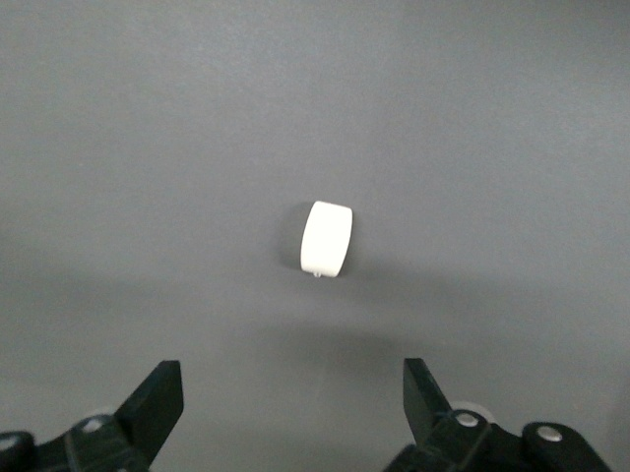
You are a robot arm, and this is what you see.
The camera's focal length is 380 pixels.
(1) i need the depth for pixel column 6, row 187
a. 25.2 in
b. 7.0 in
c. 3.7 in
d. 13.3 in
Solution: d
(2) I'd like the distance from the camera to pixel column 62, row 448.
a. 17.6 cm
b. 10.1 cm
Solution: b
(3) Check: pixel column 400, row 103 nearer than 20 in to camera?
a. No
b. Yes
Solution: b
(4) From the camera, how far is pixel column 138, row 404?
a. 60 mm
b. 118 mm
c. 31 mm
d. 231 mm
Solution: b
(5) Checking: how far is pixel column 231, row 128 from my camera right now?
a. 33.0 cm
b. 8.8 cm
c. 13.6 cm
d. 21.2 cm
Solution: a
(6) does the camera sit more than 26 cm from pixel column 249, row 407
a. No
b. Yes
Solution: b
